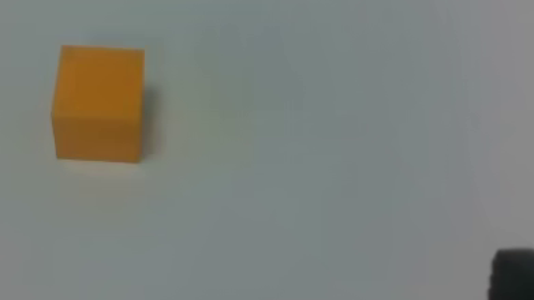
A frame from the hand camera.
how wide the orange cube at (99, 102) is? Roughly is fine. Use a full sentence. Edge to edge, the orange cube at (99, 102) spans 41mm.
